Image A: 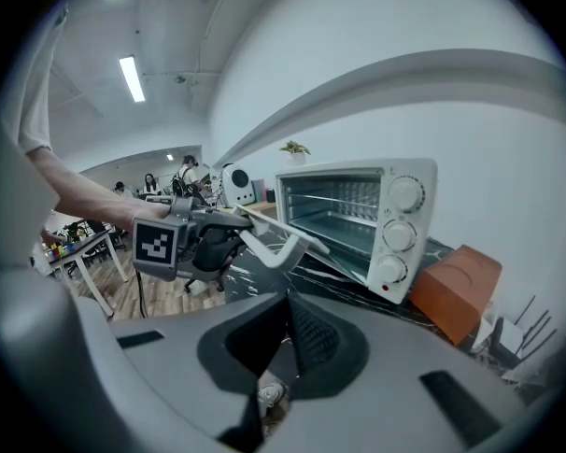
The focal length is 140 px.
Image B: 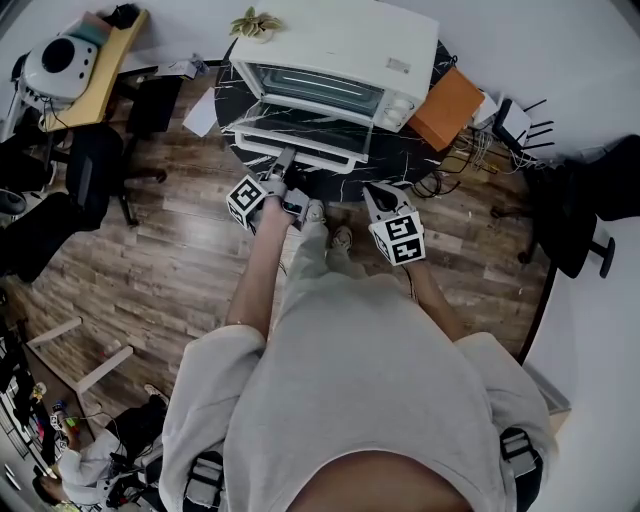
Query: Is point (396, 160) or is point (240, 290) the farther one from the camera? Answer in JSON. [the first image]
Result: {"result": "point (240, 290)"}
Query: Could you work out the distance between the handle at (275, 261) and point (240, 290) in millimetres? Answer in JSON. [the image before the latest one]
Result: {"result_mm": 227}
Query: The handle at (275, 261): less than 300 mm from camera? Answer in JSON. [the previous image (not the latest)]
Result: {"result": true}
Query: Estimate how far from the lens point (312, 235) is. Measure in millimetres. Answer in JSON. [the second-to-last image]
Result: {"result_mm": 386}
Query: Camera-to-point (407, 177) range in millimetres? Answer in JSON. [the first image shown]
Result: {"result_mm": 145}
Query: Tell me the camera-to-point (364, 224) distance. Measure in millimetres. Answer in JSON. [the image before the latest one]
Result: {"result_mm": 437}
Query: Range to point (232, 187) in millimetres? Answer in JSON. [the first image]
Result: {"result_mm": 1246}
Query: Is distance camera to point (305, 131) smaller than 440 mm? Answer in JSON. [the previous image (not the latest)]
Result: {"result": false}
